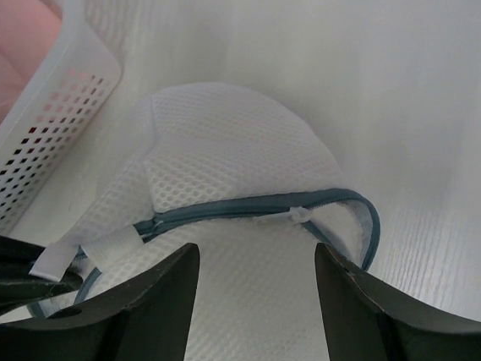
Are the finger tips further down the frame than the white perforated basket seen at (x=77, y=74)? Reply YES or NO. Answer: YES
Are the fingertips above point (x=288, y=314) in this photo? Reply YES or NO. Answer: YES
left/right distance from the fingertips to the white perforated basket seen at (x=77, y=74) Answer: left 134 mm
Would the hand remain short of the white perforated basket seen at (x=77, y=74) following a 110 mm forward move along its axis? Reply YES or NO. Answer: YES
